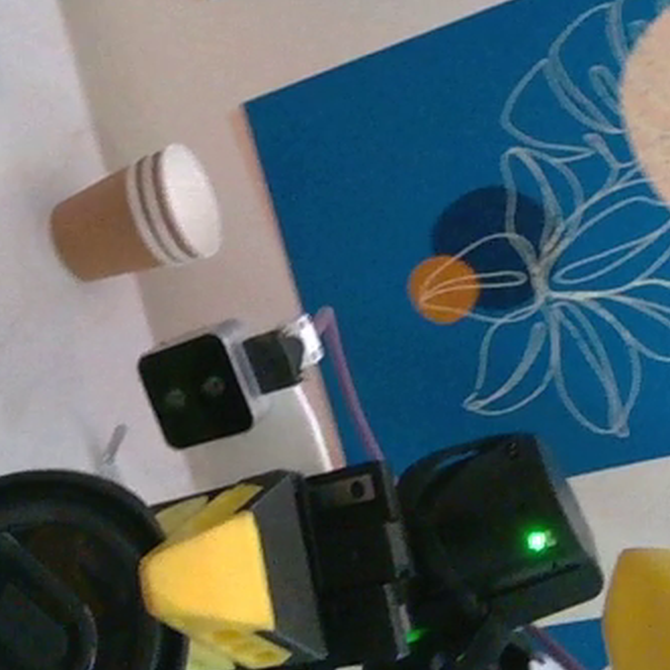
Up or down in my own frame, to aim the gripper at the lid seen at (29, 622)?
down
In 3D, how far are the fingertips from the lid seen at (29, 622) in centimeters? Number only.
14.7
